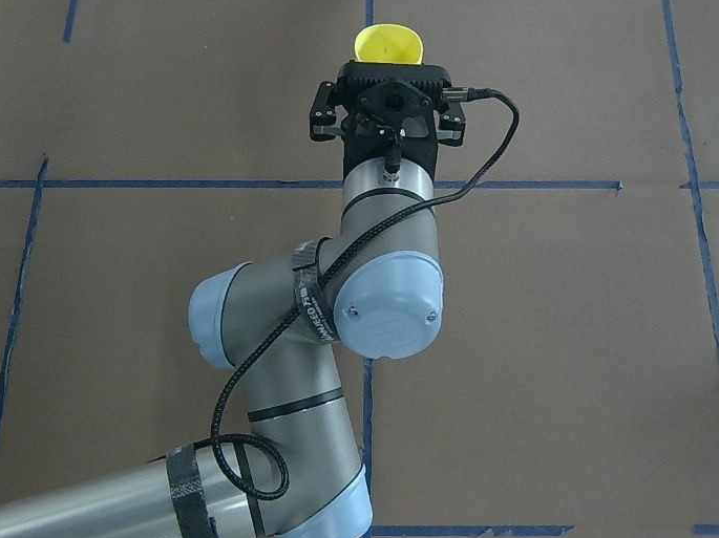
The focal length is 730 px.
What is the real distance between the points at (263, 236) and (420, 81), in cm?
37.7
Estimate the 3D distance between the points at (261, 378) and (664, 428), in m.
0.477
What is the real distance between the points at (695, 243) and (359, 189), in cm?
49.2
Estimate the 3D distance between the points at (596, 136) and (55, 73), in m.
0.696
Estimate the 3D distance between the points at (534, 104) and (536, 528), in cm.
51.4
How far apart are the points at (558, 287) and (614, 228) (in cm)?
10.6
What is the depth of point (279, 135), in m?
0.924
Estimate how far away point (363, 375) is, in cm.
81.4
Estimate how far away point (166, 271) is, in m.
0.857
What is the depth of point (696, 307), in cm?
84.5
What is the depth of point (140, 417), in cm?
79.3
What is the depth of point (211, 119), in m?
0.931
